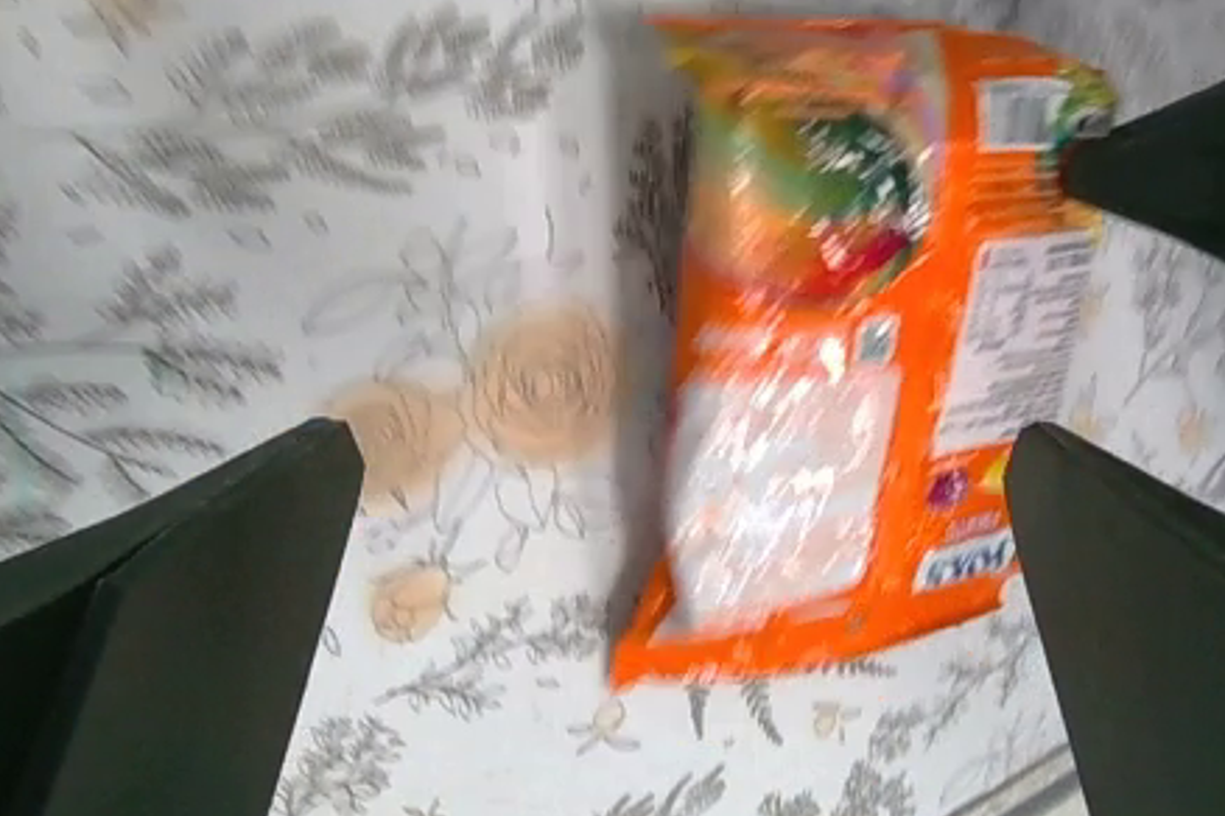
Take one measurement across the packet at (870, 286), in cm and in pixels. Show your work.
Real size ≈ 16.5 cm
Edges: (845, 657), (889, 24)
Apparent size = √((889 - 845)² + (657 - 24)²) = 635 px
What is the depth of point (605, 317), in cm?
26.2
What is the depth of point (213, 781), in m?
0.108
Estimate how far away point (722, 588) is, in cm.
26.1
